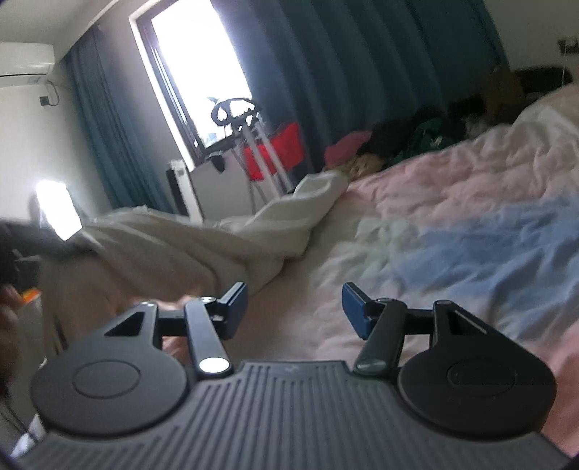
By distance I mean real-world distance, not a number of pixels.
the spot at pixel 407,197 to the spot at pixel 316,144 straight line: 1.14 m.
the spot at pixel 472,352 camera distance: 0.05 m.
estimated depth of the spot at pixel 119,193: 1.67 m.
